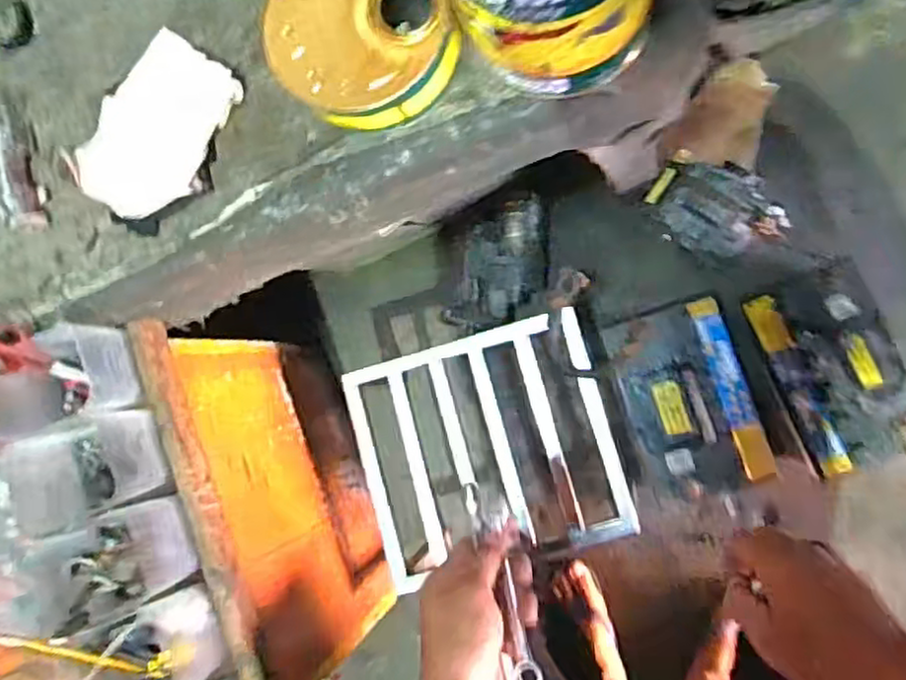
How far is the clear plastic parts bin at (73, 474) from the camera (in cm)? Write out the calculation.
Edge pixels: (8, 501), (162, 441)
Real size: about 16.2 cm
Apparent size = sqrt((162 - 8)^2 + (501 - 441)^2) = 165 px
Focal length: about 710 px
Distance = focal length * real size / apparent size = 710 * 16.2 / 165 = 69.7 cm
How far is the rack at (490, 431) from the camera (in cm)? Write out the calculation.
Edge pixels: (367, 486), (610, 416)
Real size: about 34.3 cm
Apparent size = sqrt((610 - 367)^2 + (486 - 416)^2) = 253 px
Distance = focal length * real size / apparent size = 710 * 34.3 / 253 = 96.3 cm
